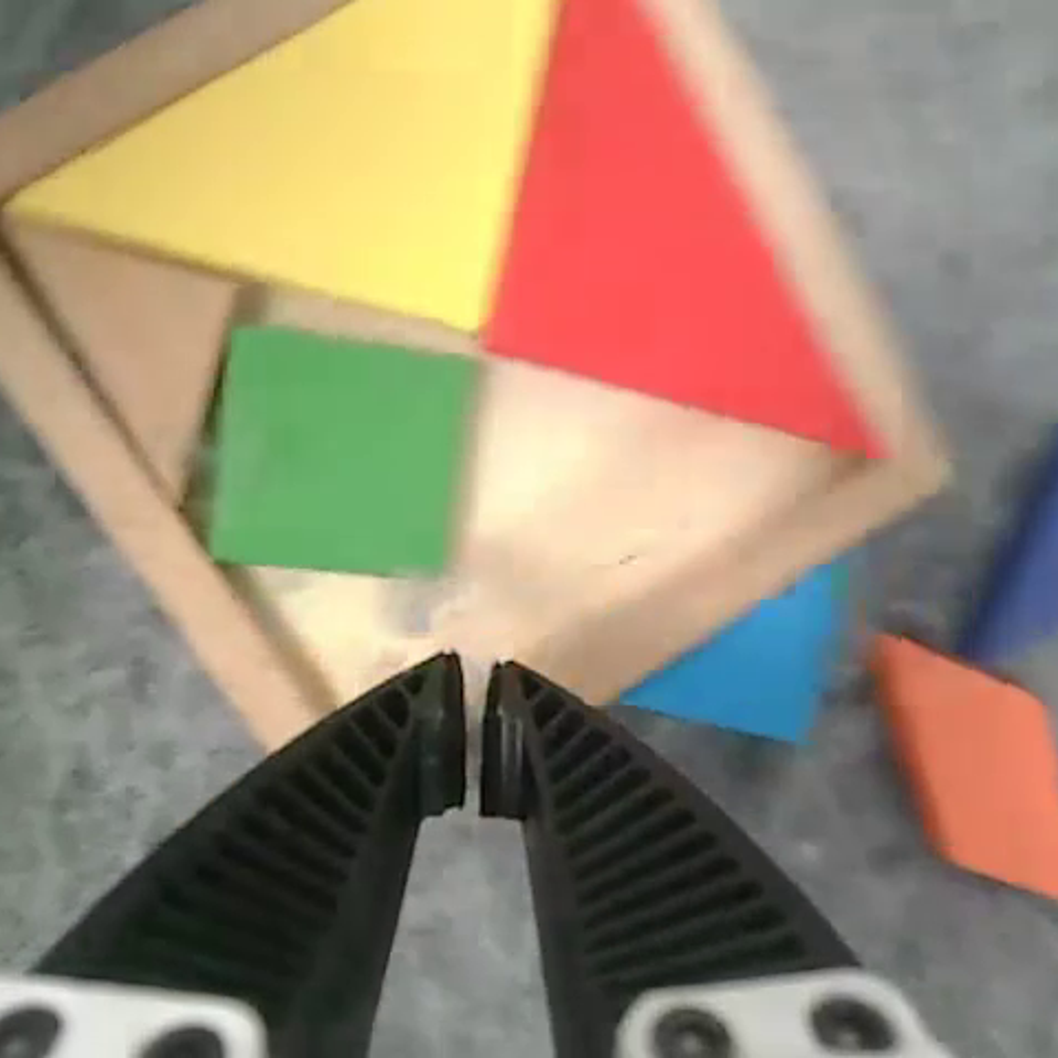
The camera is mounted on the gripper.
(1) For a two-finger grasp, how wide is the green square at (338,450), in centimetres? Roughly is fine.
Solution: Probably around 4 centimetres.
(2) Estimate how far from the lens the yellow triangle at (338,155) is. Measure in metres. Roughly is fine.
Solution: The camera is 0.15 metres from the yellow triangle at (338,155).
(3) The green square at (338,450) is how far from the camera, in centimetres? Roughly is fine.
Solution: 15 centimetres or so.
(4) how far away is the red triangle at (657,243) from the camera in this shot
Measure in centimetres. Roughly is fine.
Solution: Estimated at 16 centimetres.
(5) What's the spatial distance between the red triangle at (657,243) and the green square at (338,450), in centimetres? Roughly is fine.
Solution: 6 centimetres or so.
